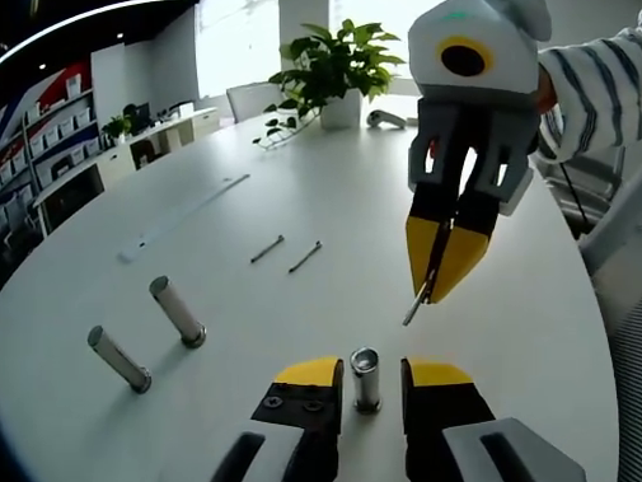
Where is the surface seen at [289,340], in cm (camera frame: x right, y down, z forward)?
(-2.7, 7.9, 20.4)

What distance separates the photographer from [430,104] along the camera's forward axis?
0.15 meters

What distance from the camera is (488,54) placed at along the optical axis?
88 millimetres

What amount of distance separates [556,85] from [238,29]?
3.85m

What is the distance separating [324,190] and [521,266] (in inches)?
11.88

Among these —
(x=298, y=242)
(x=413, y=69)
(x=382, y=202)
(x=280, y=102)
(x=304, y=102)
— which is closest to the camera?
(x=413, y=69)

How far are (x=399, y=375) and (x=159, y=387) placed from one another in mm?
195

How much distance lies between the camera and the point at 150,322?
0.754 ft

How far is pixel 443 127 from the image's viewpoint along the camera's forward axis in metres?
0.14

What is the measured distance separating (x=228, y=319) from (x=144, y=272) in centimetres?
16.9

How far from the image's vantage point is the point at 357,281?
24.9 cm

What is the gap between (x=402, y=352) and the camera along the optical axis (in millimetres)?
181

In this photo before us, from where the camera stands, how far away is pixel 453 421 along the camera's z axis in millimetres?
56

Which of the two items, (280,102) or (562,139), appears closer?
(562,139)

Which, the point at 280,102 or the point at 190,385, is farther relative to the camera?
the point at 280,102

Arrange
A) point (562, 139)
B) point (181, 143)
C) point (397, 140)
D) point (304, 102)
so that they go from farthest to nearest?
1. point (181, 143)
2. point (304, 102)
3. point (397, 140)
4. point (562, 139)

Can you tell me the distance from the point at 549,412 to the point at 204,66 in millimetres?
4566

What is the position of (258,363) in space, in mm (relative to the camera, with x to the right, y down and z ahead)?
(-51, 93, 189)

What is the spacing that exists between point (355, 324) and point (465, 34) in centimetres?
21.1

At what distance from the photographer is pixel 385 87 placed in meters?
0.73

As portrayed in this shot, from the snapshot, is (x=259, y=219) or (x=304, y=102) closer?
(x=259, y=219)

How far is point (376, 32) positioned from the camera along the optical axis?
591mm

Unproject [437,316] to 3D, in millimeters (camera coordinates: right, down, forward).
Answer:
(95, 63, 202)
